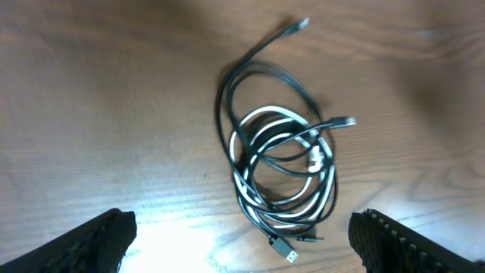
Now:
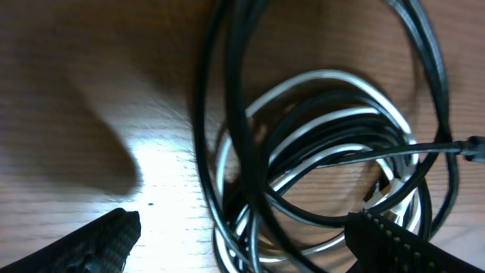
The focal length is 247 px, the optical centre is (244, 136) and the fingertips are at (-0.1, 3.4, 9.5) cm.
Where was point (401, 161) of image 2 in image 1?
[308, 137]
